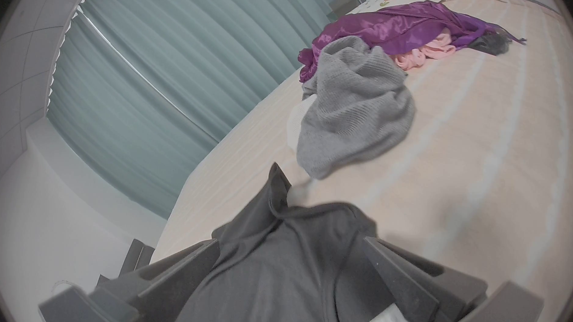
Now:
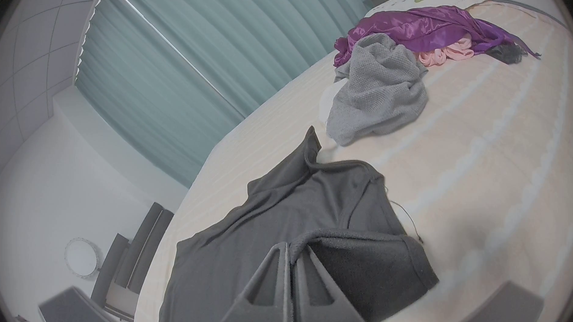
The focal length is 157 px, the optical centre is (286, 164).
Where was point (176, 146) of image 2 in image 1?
[151, 178]
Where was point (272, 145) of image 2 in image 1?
[242, 177]
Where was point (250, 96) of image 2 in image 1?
[222, 120]
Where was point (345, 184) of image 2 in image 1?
[326, 234]
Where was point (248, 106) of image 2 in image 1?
[221, 131]
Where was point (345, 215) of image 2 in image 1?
[329, 279]
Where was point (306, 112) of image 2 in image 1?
[276, 136]
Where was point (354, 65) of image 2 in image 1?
[322, 77]
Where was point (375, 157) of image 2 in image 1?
[361, 194]
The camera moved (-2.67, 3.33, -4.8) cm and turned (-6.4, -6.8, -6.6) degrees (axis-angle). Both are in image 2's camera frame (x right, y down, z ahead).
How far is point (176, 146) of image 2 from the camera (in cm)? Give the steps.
Match in image 1: (151, 178)
Lens distortion: too large to triangulate
Depth by eye: about 175.2 cm
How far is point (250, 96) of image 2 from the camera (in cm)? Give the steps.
Match in image 1: (222, 120)
Lens distortion: small
Corrected for the turn = (222, 120) rotated by (6.4, 6.8, 6.6) degrees = (247, 96)
Parallax in x = 247 - 250 = -3 px, too small to triangulate
Depth by eye: about 138.8 cm
